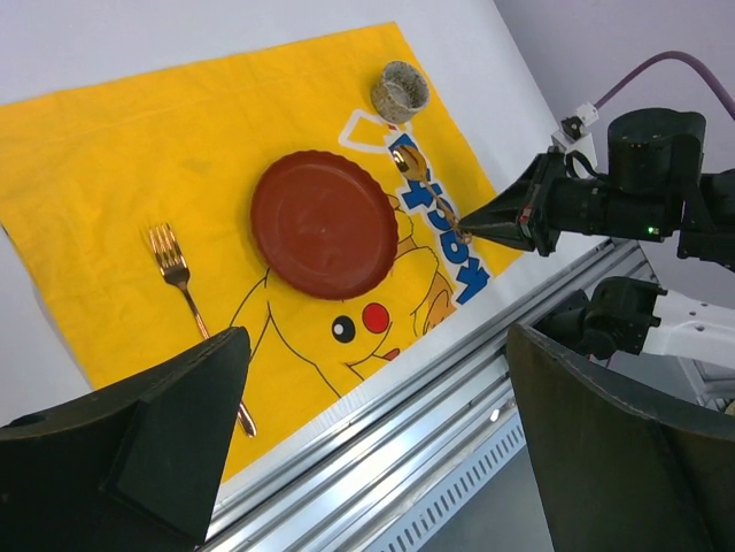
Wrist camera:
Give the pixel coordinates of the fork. [184, 289]
